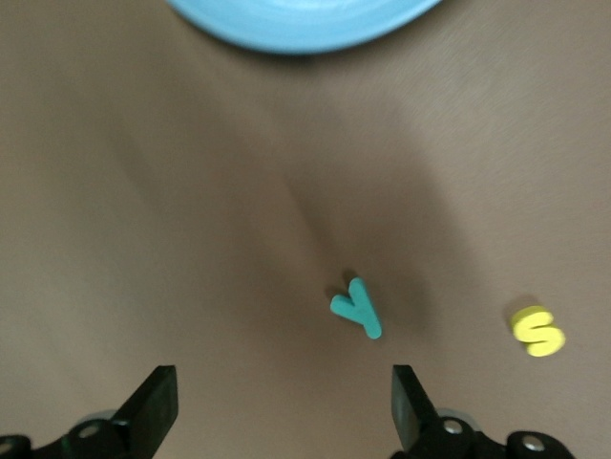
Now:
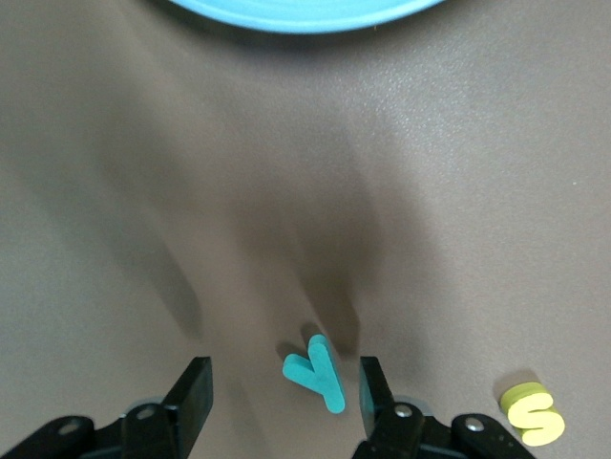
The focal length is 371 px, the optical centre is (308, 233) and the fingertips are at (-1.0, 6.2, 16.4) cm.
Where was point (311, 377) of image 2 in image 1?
[353, 310]
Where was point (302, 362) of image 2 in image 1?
[345, 300]
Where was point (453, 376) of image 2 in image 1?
[468, 305]
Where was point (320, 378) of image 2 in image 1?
[360, 311]
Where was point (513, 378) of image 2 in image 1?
[518, 303]
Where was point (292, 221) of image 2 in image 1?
[329, 191]
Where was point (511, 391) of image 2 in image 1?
[517, 314]
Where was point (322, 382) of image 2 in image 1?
[362, 314]
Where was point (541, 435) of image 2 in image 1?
[545, 347]
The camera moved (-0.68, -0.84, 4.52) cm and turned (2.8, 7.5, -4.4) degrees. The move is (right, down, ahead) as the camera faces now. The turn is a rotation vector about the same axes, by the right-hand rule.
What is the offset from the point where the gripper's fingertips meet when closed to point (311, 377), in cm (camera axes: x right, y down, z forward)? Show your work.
In image 1: (353, 310)
Lens distortion: small
With the camera's turn undone = (353, 310) rotated by (-2.8, -7.5, 4.4) degrees = (298, 330)
Disparity in y = 330 - 377 = -47 px
Pixels from centre = 330 - 233 = 97 px
Depth = (focal length × move down - pixels from centre × move ahead) / disparity = (371 × (-0.84) - 97 × 4.52) / (-47) = (-311.64 - 438.44) / (-47) = -750.08 / (-47) = 16.0 cm
Right of the camera = (x - centre x) × depth / focal length = (311 - 308) × 16.0 / 371 = 0.1 cm
Down from the camera = (y - centre y) × depth / focal length = (377 - 233) × 16.0 / 371 = 6.2 cm
From the fingertips = (right, down, depth) - fingertips = (0.1, 6.2, 16.0) - (-1.0, 6.2, 16.4) = (1.1, 0.0, -0.4) cm
Is that point where the fingertips would close? yes
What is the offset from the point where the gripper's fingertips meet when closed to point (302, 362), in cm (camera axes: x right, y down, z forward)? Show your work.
In image 1: (345, 300)
Lens distortion: small
With the camera's turn undone = (345, 300) rotated by (-2.8, -7.5, 4.4) degrees = (290, 319)
Disparity in y = 319 - 362 = -43 px
Pixels from centre = 319 - 233 = 86 px
Depth = (focal length × move down - pixels from centre × move ahead) / disparity = (371 × (-0.84) - 86 × 4.52) / (-43) = (-311.64 - 388.72) / (-43) = -700.36 / (-43) = 16.3 cm
Right of the camera = (x - centre x) × depth / focal length = (302 - 308) × 16.3 / 371 = -0.3 cm
Down from the camera = (y - centre y) × depth / focal length = (362 - 233) × 16.3 / 371 = 5.7 cm
From the fingertips = (right, down, depth) - fingertips = (-0.3, 5.7, 16.3) - (-1.0, 6.2, 16.4) = (0.7, -0.5, -0.1) cm
Is that point where the fingertips would close? yes
